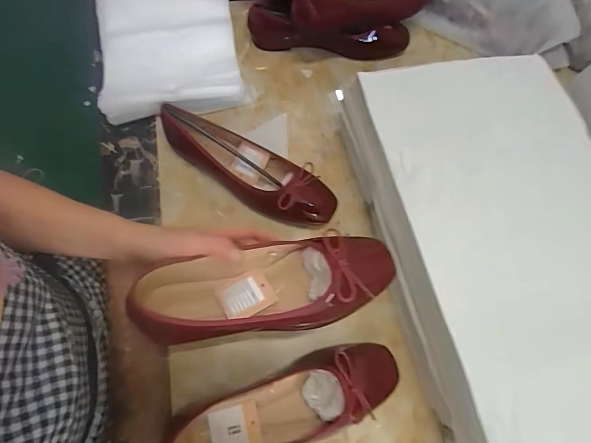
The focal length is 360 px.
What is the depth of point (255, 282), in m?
0.32
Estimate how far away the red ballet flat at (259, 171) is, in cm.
48.7
